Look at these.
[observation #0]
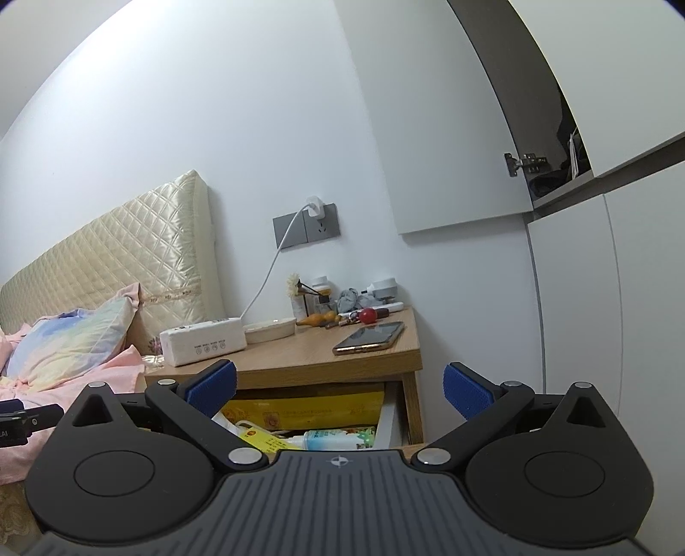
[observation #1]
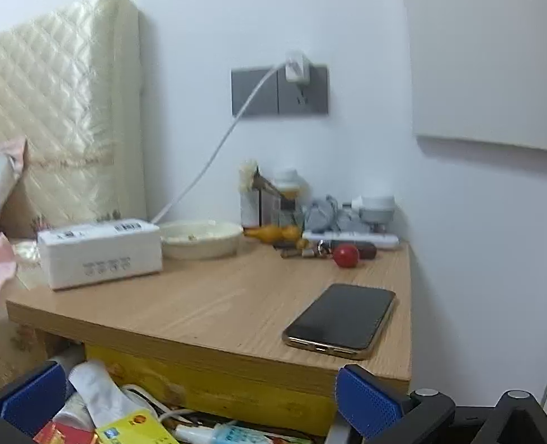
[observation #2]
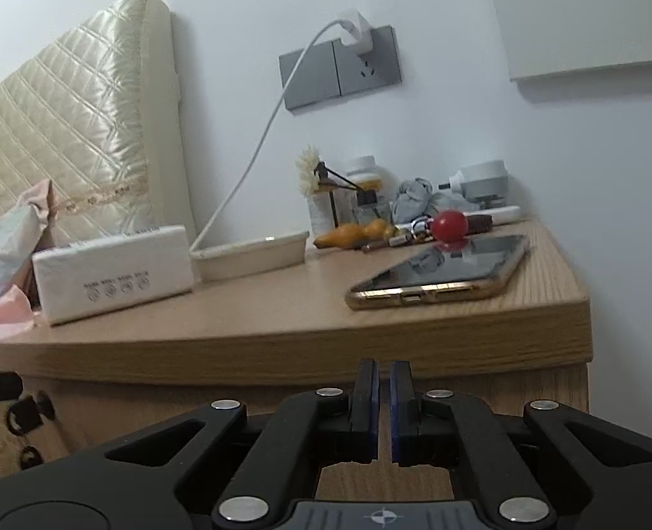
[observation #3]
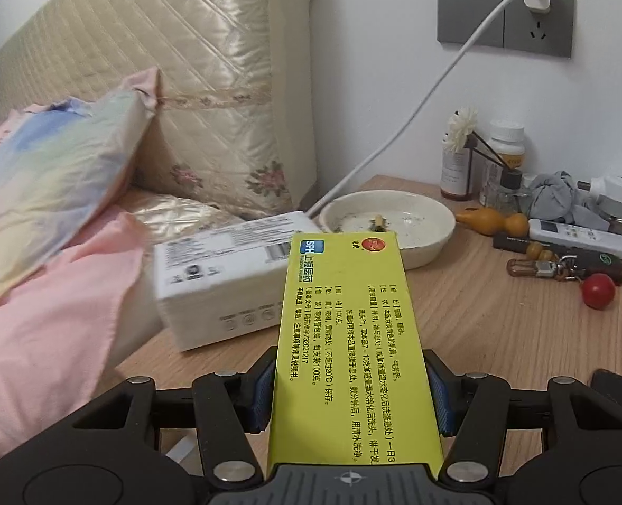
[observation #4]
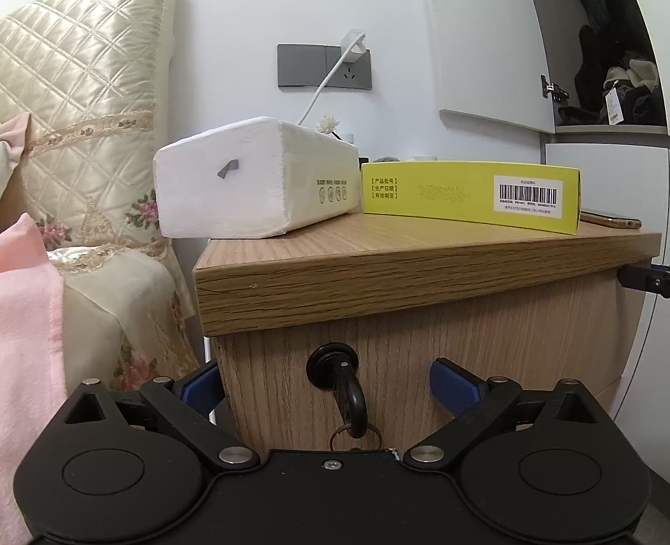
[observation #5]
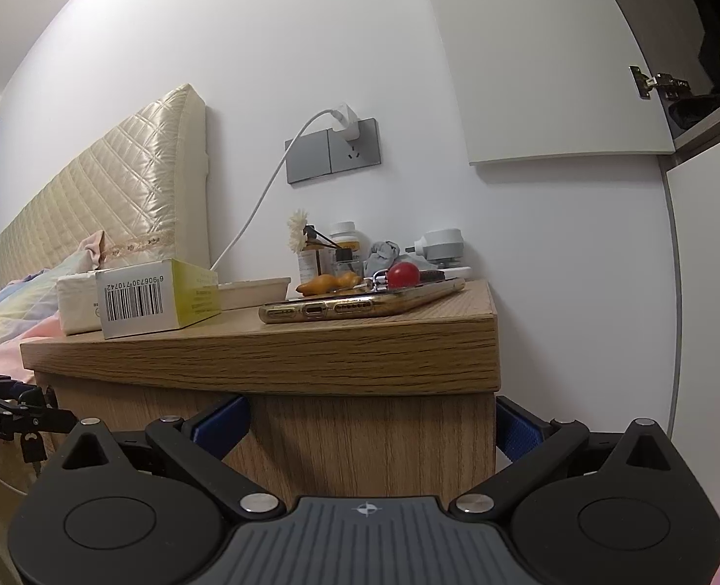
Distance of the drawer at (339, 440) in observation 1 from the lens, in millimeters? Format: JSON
{"estimate_mm": 302}
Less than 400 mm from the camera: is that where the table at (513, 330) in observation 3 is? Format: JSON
{"estimate": true}
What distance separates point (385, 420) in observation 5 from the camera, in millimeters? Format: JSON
{"estimate_mm": 129}
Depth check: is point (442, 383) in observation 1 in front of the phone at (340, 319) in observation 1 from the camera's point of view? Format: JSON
{"estimate": false}
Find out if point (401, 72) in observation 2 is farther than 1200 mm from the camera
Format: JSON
{"estimate": false}
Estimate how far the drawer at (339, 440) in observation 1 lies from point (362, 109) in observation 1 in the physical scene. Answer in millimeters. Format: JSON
{"estimate_mm": 532}
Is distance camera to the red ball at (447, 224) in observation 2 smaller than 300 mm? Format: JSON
{"estimate": false}
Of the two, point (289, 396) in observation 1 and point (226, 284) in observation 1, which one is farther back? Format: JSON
{"estimate": "point (226, 284) in observation 1"}
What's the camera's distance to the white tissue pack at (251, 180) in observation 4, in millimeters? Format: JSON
{"estimate_mm": 145}
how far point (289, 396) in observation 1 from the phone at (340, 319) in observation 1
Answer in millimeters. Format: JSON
{"estimate_mm": 92}
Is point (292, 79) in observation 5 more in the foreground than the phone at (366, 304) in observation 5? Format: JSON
{"estimate": false}
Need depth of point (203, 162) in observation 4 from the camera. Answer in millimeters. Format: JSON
{"estimate_mm": 152}
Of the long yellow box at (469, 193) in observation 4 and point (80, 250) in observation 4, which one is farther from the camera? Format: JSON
{"estimate": "point (80, 250) in observation 4"}
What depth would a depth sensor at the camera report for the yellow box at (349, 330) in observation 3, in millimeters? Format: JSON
{"estimate_mm": 127}
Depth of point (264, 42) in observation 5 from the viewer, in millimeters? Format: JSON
{"estimate_mm": 637}
